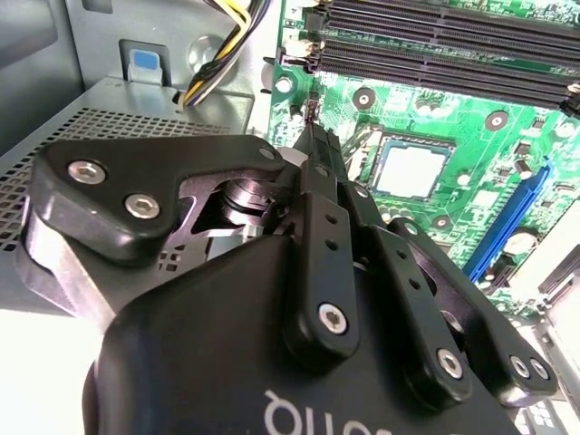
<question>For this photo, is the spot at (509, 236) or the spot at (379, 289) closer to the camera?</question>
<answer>spot at (379, 289)</answer>
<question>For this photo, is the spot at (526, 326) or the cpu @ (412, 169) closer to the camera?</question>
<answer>cpu @ (412, 169)</answer>
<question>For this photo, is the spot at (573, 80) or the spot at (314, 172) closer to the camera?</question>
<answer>spot at (314, 172)</answer>
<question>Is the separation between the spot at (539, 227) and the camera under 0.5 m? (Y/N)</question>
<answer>Y</answer>
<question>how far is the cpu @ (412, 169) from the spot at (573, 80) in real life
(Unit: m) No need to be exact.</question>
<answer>0.09</answer>
